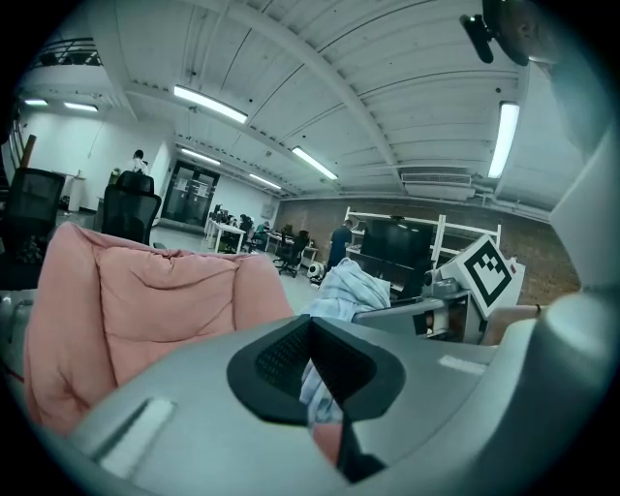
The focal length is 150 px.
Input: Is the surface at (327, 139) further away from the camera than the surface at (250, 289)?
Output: Yes.
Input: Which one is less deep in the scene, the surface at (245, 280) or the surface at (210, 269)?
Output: The surface at (210, 269).
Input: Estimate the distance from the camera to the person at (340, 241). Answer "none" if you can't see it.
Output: Approximately 2.64 meters.
